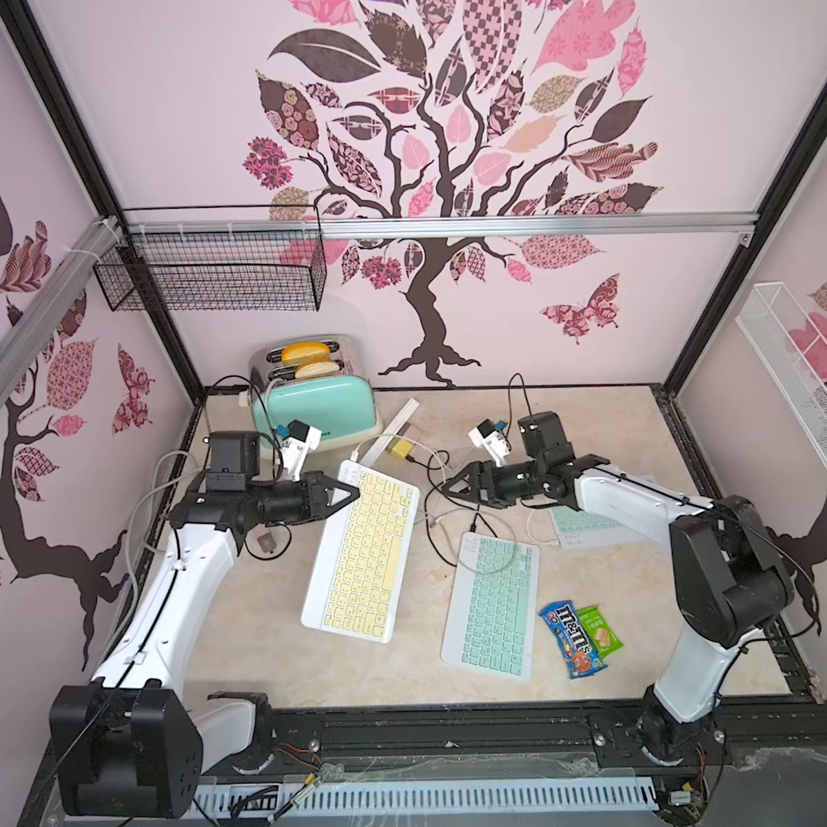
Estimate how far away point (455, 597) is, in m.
0.897
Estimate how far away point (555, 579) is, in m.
0.921
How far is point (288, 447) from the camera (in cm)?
72.4
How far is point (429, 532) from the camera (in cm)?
98.5
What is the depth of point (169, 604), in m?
0.470
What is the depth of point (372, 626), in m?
0.733
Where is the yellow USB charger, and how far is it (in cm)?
(400, 447), 108.9 cm
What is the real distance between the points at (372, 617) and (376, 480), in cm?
20.6
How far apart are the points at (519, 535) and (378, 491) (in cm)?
33.8
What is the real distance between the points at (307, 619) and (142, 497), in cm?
55.7
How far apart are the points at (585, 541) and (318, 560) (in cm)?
53.0
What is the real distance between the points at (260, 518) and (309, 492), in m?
0.071
